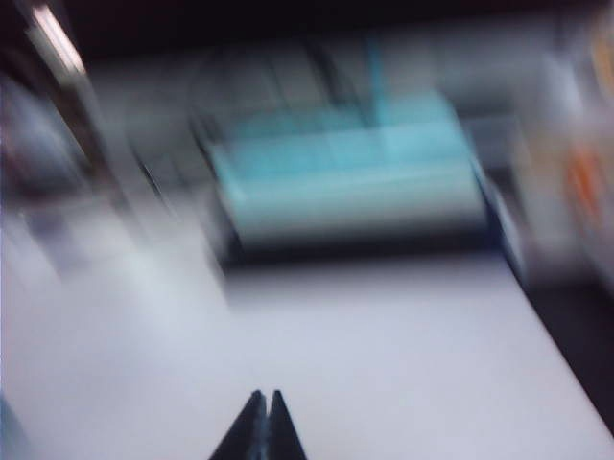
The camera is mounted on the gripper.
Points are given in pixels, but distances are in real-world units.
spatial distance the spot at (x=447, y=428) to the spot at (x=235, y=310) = 21.5 centimetres
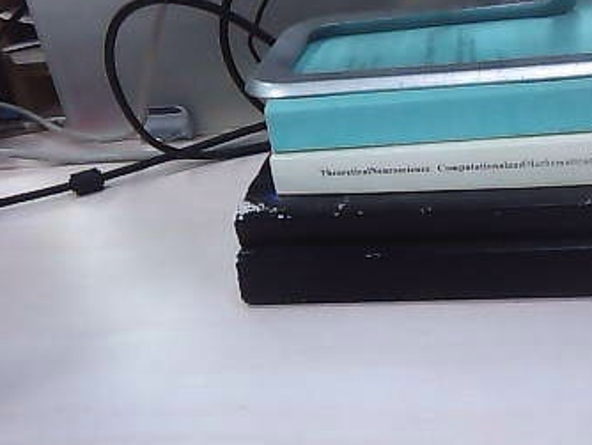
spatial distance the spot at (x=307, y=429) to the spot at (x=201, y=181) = 30.7 centimetres
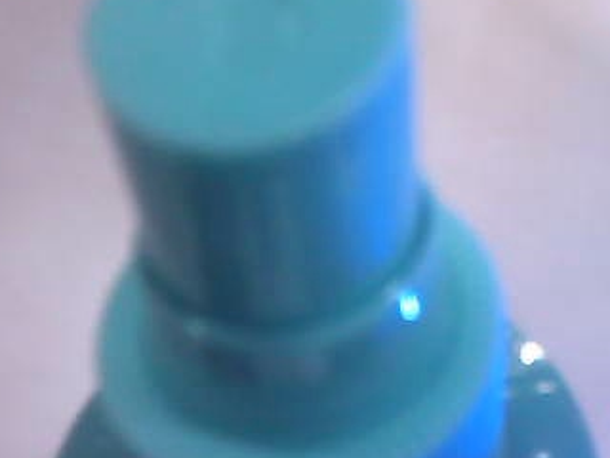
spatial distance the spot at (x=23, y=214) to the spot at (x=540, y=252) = 12.4 centimetres
